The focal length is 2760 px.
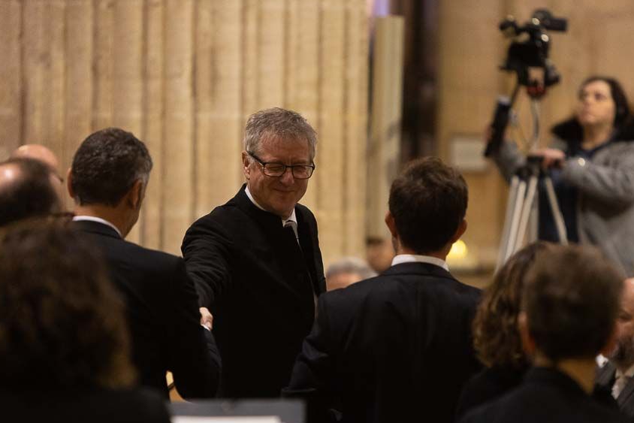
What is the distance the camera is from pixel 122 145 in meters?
6.87

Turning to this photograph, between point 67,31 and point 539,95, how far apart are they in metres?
2.66

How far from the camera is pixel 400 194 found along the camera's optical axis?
7.23m

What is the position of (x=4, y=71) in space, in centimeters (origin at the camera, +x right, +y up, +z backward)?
(-152, 68, -1346)

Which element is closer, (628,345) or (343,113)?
(628,345)

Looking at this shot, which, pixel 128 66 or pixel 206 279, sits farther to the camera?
pixel 128 66

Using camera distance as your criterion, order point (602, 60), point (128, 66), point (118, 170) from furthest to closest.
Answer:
point (602, 60) > point (128, 66) > point (118, 170)

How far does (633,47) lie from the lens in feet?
57.3

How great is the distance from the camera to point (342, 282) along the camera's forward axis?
1279 centimetres

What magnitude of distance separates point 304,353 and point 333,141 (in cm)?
642

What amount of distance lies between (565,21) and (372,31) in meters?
5.10

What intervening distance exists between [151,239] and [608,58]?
16.1 feet

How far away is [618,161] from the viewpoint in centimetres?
1429

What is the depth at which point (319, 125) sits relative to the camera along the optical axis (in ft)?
44.9

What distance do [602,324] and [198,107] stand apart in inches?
320

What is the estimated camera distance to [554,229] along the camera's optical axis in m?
14.7

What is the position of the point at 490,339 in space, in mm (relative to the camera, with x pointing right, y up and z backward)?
(406, -300, -6443)

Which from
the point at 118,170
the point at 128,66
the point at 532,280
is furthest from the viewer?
the point at 128,66

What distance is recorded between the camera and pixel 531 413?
537cm

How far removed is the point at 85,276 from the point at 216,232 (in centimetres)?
415

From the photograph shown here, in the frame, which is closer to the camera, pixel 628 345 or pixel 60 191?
pixel 60 191

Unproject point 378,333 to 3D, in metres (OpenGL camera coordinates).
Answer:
(0.16, -0.32, -7.11)

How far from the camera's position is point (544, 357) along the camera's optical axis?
216 inches
